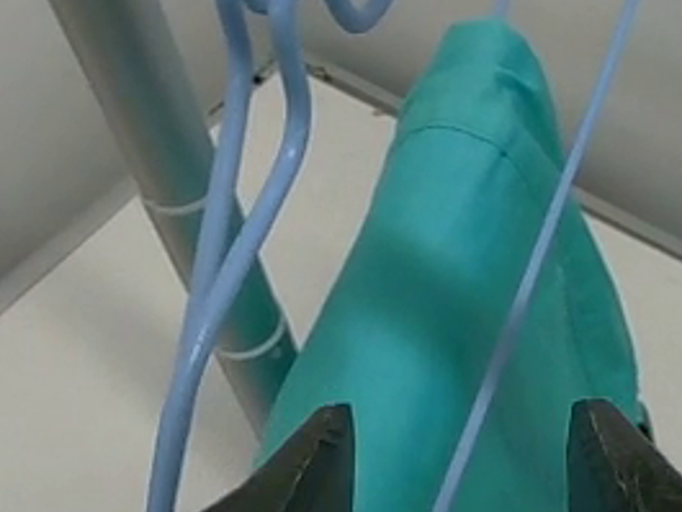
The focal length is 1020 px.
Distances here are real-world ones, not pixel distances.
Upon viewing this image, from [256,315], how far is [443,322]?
0.05m

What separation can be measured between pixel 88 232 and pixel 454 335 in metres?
0.47

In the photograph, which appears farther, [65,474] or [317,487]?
[65,474]

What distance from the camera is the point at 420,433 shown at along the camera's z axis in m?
0.25

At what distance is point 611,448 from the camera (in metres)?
0.12

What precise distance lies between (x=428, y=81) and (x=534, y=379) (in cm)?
9.4

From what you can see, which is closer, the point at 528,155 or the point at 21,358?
the point at 528,155

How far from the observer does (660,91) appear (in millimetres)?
578

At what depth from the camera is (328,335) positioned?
266 mm

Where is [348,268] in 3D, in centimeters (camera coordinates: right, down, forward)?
(0.3, 0.4, 28.0)

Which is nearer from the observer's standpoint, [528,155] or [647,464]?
[647,464]

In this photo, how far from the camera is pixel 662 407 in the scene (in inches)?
20.87

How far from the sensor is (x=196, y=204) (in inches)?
9.36

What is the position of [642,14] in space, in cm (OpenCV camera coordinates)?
(16.7, -13.5, 54.9)

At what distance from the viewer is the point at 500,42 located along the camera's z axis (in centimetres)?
29.5

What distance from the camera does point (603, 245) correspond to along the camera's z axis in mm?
601

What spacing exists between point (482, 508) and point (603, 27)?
1.247 feet

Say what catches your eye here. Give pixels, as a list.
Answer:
- pale-blue hanger (516, 310)
